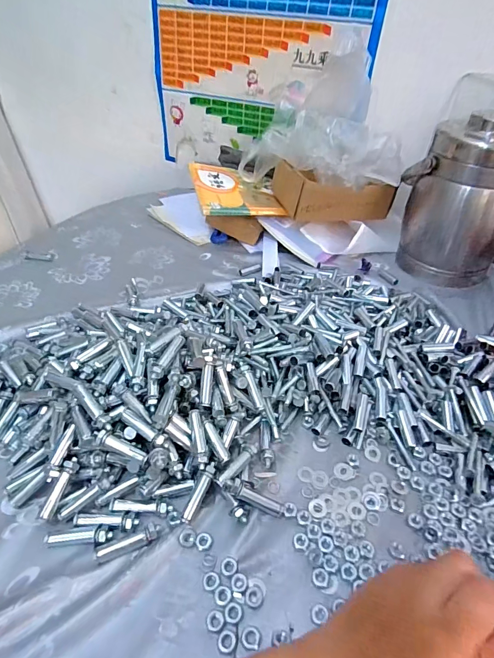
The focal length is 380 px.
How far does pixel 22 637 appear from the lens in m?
0.272

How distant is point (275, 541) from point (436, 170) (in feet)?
1.784

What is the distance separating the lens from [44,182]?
120.7 cm

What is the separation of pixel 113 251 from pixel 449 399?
0.588m

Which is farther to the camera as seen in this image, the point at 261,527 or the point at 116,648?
the point at 261,527

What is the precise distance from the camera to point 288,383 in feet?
1.383

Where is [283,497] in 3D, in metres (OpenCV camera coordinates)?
(0.034, 0.156, 0.351)

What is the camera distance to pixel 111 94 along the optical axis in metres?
0.970

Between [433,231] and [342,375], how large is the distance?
0.332 meters

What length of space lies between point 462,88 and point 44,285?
777mm

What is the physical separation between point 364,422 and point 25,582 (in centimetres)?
33.1

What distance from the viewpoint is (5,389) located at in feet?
1.378

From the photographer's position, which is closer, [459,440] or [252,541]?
[252,541]

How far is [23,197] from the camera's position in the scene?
4.032ft

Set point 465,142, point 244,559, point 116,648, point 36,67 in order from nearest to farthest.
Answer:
1. point 116,648
2. point 244,559
3. point 465,142
4. point 36,67

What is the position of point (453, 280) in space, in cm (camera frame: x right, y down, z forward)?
(34.2, -8.0, 63.2)

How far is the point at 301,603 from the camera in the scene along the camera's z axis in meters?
0.291

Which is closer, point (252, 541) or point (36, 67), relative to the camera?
point (252, 541)

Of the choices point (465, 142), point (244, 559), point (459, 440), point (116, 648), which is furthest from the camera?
point (465, 142)

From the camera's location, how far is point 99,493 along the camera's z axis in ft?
1.115

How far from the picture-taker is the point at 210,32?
75.9 centimetres

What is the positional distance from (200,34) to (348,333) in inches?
27.85

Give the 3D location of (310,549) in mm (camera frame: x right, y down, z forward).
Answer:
(53, 184, 318)
